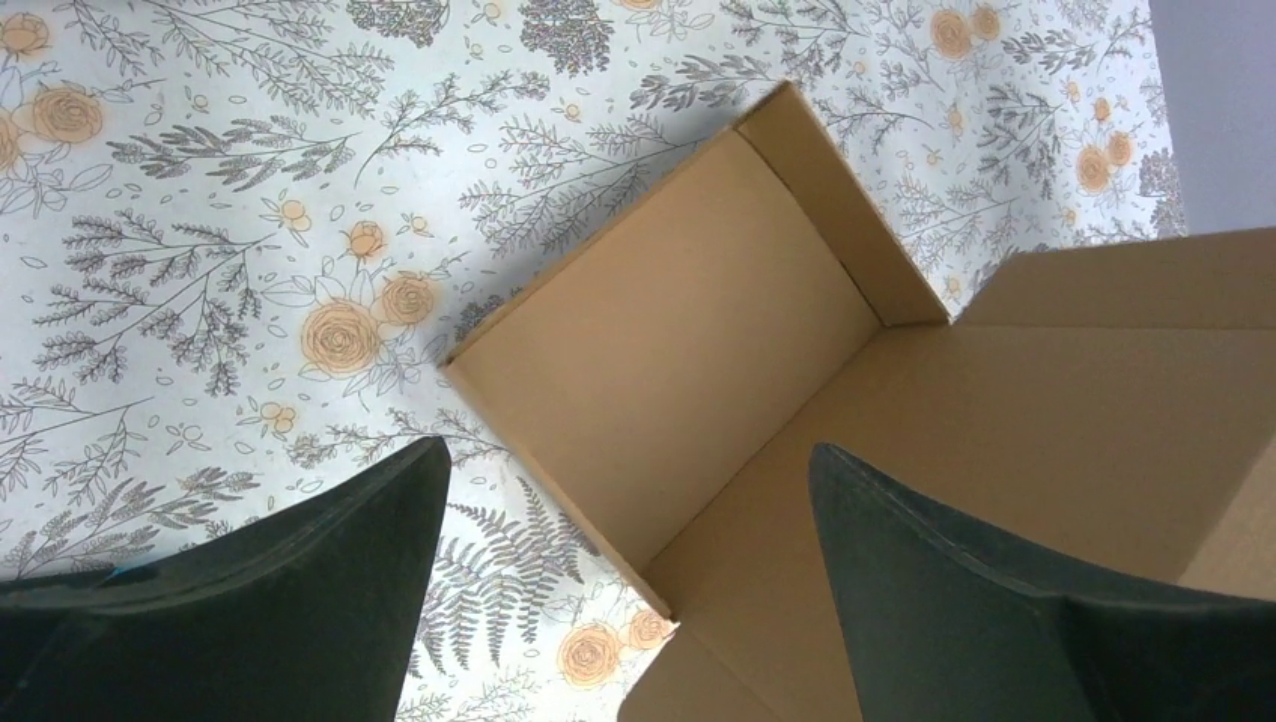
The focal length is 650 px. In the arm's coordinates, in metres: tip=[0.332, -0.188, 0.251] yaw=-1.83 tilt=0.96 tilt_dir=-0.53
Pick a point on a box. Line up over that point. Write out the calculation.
Box: at (738, 334)
Where the gripper would land: (492, 417)
Error right in the picture ≈ 0.162 m
Error up in the picture ≈ 0.052 m
Picture right, in the arm's axes = (cos(yaw), sin(yaw)) = (cos(-1.83), sin(-1.83)) = (-0.256, -0.967)
Picture up, in the arm's axes = (-sin(yaw), cos(yaw)) = (0.967, -0.256)
Move = error right * picture right + error up * picture up = 0.162 * (-0.256, -0.967) + 0.052 * (0.967, -0.256) = (0.009, -0.170) m
Target = tip + move = (0.332, -0.188) + (0.009, -0.170) = (0.341, -0.358) m
Length of the move = sqrt(0.009^2 + (-0.170)^2) = 0.170 m
Already lined up (within 0.02 m)? 0.170 >= 0.02, so no
